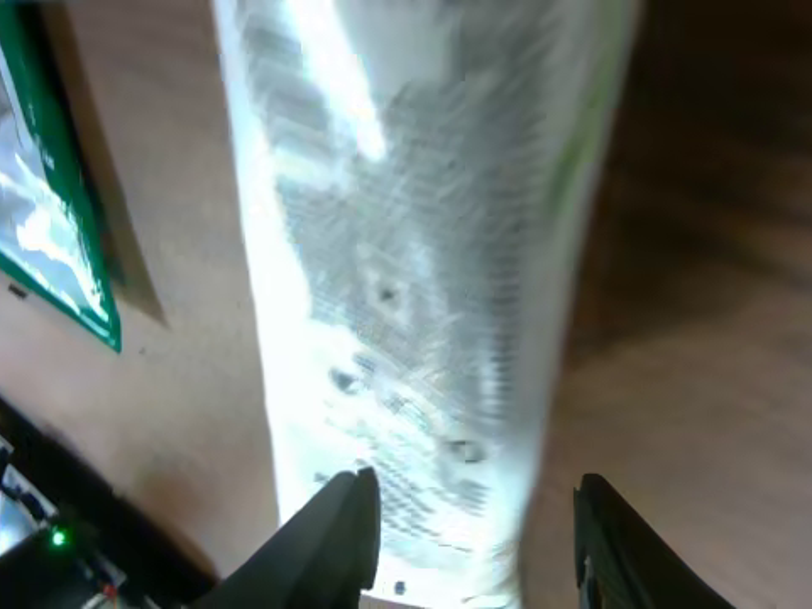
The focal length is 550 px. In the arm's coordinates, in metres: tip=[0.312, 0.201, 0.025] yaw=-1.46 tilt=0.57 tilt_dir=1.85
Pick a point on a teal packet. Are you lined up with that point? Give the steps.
Teal packet: at (4, 168)
Where the gripper would land: (538, 404)
Offset right in the image ≈ -0.200 m
Offset up in the image ≈ 0.024 m
Image right, in the arm's axes = (cos(yaw), sin(yaw)) = (cos(-1.46), sin(-1.46)) = (0.111, -0.994)
Image up, in the arm's axes = (-sin(yaw), cos(yaw)) = (0.994, 0.111)
Move = offset right × image right + offset up × image up = -0.200 × (0.111, -0.994) + 0.024 × (0.994, 0.111) = (0.002, 0.201) m
Goal = tip + move = (0.312, 0.201) + (0.002, 0.201) = (0.314, 0.402) m
Length of the move = √(0.002² + 0.201²) = 0.201 m
Lined up (within 0.02 m)? 0.201 ≥ 0.02, so no
